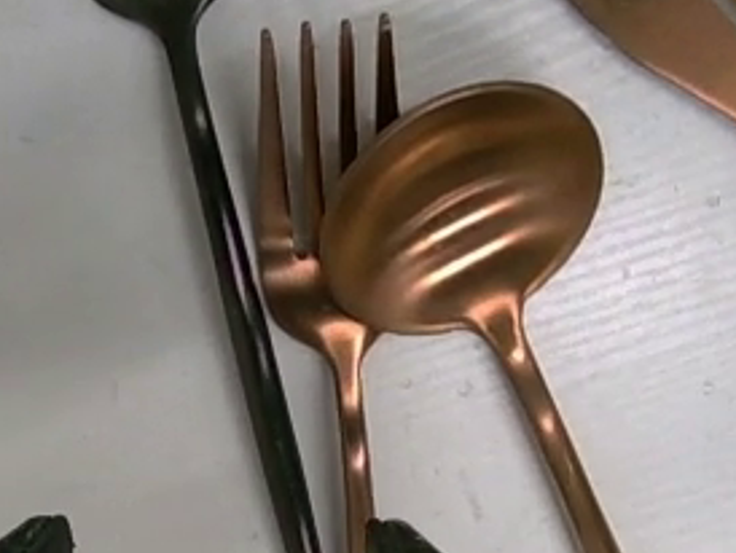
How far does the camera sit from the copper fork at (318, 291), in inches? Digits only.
7.3
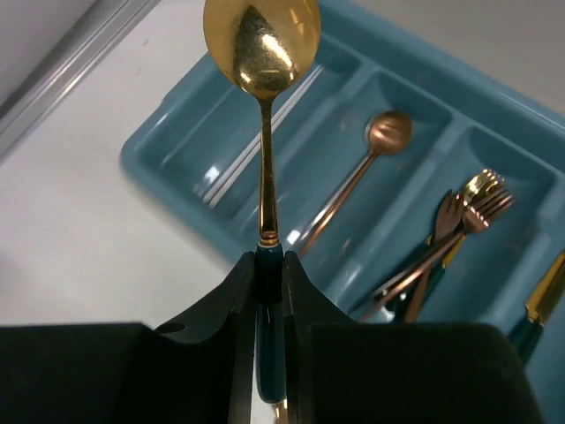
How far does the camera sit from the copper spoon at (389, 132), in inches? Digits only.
15.9
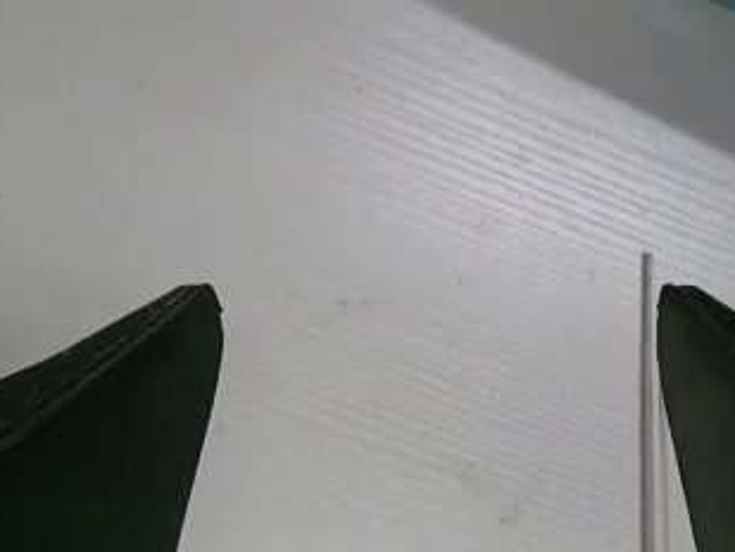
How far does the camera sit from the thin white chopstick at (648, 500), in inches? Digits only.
13.5
